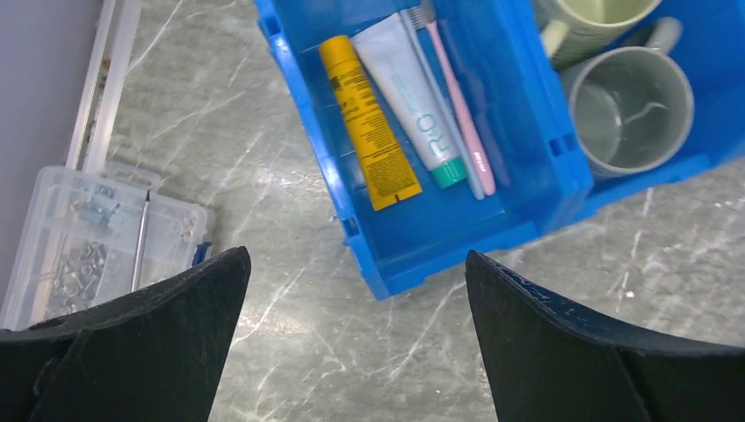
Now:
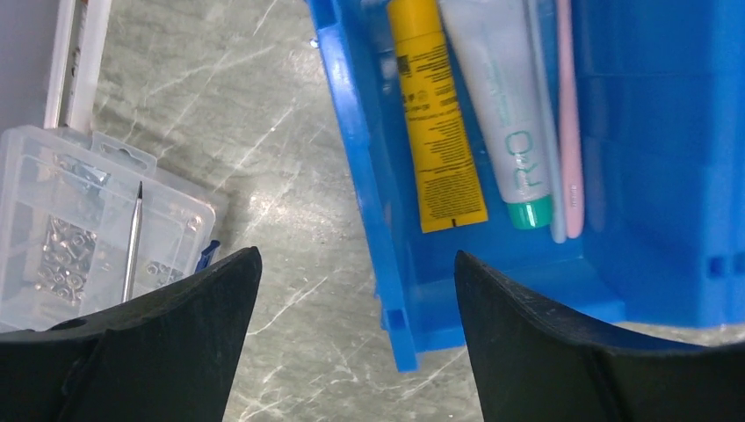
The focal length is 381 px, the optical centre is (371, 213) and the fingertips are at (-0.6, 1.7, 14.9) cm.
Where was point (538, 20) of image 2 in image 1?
[420, 44]
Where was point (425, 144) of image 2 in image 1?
[361, 136]
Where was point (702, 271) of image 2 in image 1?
[549, 153]
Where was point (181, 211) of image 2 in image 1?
[180, 217]
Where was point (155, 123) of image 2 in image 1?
[156, 160]
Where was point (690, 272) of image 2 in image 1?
[546, 160]
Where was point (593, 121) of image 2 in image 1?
[476, 102]
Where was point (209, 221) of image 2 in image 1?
[202, 222]
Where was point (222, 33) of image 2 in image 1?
[205, 88]
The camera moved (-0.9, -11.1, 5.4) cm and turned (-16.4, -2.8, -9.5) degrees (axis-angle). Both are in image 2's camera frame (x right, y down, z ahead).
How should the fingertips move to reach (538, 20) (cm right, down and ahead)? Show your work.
Same point in image 1: (420, 44)
Lens distortion: small
With the camera's turn undone = (420, 44) rotated by (16.4, 2.8, 9.5) degrees = (494, -97)
Disparity in y = -97 - 20 = -117 px
Pixels from centre = -97 - 213 = -310 px
Depth = (focal length * move down - pixels from centre * move ahead) / disparity = (381 * (-11.1) - (-310) * 5.4) / (-117) = (-4229.1 - (-1674)) / (-117) = -2555.1 / (-117) = 21.8 cm
Right of the camera = (x - centre x) * depth / focal length = (538 - 371) * 21.8 / 381 = 9.6 cm
Down from the camera = (y - centre y) * depth / focal length = (20 - 213) * 21.8 / 381 = -11.0 cm
Offset = (right, down, depth) - fingertips = (9.6, -11.0, 21.8) - (-0.6, 1.7, 14.9) = (10.2, -12.7, 6.9) cm
If I closed now, would that point be between the fingertips? no
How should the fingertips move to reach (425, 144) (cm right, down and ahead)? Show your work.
Same point in image 1: (361, 136)
Lens distortion: small
With the camera's turn undone = (361, 136) rotated by (16.4, 2.8, 9.5) degrees = (404, 13)
Disparity in y = 13 - 144 = -131 px
Pixels from centre = 13 - 213 = -200 px
Depth = (focal length * move down - pixels from centre * move ahead) / disparity = (381 * (-11.1) - (-200) * 5.4) / (-131) = (-4229.1 - (-1080)) / (-131) = -3149.1 / (-131) = 24.0 cm
Right of the camera = (x - centre x) * depth / focal length = (425 - 371) * 24.0 / 381 = 3.4 cm
Down from the camera = (y - centre y) * depth / focal length = (144 - 213) * 24.0 / 381 = -4.3 cm
Offset = (right, down, depth) - fingertips = (3.4, -4.3, 24.0) - (-0.6, 1.7, 14.9) = (4.0, -6.0, 9.1) cm
If I closed now, would that point be between the fingertips? no
